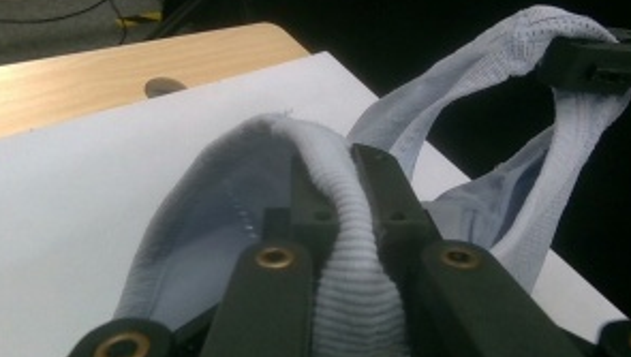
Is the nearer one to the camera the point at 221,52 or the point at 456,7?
the point at 221,52

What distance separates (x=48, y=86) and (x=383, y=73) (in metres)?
0.90

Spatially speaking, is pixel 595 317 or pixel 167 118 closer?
pixel 167 118

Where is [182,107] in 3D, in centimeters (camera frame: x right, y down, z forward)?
(-13.2, -7.0, 45.4)

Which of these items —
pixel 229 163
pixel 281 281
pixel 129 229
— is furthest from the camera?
pixel 129 229

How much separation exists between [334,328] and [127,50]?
0.51 metres

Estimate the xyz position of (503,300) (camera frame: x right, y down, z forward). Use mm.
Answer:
(25, 16, 62)

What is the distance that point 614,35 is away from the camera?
0.733 ft

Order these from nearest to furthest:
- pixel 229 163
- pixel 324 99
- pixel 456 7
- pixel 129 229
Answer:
pixel 229 163 → pixel 129 229 → pixel 324 99 → pixel 456 7

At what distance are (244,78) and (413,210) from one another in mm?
472

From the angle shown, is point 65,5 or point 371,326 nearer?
point 371,326

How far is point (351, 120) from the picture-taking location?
1.849ft

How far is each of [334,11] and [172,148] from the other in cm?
93.0

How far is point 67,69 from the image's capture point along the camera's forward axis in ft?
1.48

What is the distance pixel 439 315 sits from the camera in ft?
0.21

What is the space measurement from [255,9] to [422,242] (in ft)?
4.72

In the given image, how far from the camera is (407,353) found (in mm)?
81

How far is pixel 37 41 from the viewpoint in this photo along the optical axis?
4.421 ft

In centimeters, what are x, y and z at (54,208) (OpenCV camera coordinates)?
(-19.1, 2.2, 33.1)

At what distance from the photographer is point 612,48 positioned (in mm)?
210

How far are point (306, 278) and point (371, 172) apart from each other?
0.119ft

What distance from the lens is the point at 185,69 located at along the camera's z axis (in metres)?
0.53

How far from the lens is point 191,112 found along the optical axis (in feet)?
1.50
